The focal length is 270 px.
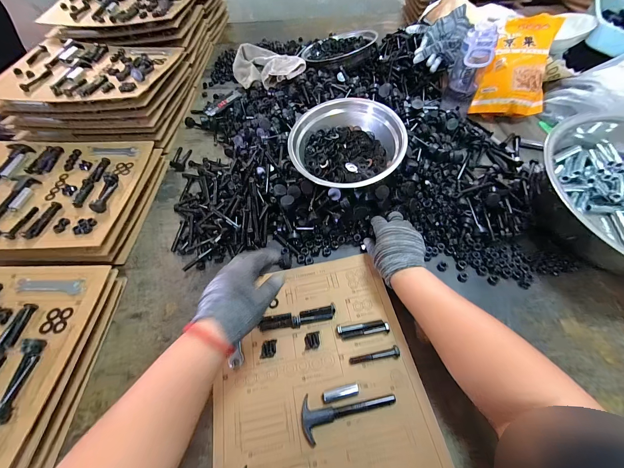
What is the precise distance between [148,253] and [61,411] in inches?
10.61

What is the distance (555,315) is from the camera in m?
0.44

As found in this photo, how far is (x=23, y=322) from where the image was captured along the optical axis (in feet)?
1.33

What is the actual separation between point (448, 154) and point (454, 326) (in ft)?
1.24

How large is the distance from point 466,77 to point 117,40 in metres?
0.99

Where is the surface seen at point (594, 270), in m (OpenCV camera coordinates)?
(0.500, 0.065, 0.471)

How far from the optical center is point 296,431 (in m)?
0.36

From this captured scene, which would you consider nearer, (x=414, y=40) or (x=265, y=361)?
(x=265, y=361)

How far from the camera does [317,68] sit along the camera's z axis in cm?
75.1

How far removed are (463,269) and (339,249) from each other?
0.23 metres

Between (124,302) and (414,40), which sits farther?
(414,40)

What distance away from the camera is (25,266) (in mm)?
467

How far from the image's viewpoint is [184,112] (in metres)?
0.81

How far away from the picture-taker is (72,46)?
2.405 ft

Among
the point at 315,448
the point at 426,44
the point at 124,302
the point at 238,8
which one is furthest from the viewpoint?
the point at 238,8

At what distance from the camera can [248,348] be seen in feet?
1.40

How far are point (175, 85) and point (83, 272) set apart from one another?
55.7cm

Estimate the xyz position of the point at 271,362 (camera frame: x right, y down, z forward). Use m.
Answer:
(-0.063, 0.201, 0.417)

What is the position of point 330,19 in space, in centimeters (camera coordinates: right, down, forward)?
(7.9, -93.4, 116.1)

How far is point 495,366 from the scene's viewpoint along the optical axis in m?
0.30

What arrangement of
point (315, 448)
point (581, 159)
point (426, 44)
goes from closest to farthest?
1. point (315, 448)
2. point (581, 159)
3. point (426, 44)

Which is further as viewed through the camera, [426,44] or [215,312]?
[426,44]

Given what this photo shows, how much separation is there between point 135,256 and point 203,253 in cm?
14.5
